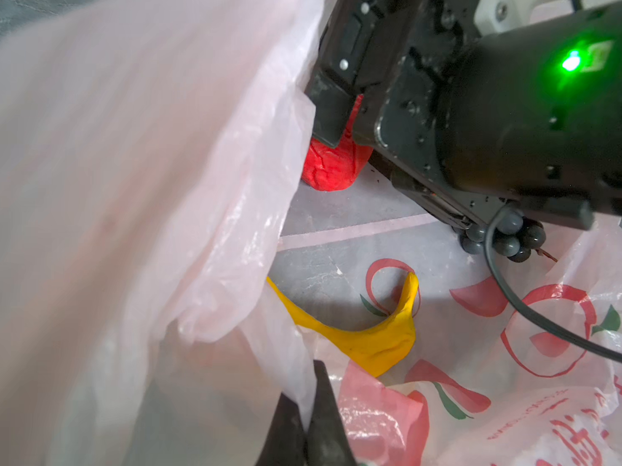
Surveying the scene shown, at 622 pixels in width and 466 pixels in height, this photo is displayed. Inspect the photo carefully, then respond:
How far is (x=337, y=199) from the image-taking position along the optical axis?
0.236 meters

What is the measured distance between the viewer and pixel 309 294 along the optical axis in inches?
7.77

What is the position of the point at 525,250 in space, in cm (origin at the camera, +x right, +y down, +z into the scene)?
(17.1, 1.3, 23.0)

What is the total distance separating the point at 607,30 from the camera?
7.2 cm

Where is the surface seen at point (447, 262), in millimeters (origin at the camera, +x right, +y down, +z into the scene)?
(120, 24, 253)

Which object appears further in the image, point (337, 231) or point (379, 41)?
point (337, 231)

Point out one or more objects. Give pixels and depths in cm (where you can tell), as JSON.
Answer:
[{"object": "grapes", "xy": [511, 240], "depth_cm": 22.9}, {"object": "apple", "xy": [329, 170]}, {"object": "banana", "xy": [367, 336], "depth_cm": 18.0}]

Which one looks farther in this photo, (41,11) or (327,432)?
(41,11)

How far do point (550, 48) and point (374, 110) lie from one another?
2.02 inches

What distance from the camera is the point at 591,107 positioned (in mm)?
76

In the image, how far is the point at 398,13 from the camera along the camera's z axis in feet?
0.346

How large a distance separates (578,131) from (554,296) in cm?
17.3

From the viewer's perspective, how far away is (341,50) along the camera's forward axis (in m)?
0.107

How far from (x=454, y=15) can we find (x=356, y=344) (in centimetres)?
15.8

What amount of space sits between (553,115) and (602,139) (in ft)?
0.042

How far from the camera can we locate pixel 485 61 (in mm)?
96

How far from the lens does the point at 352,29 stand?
10.7 cm
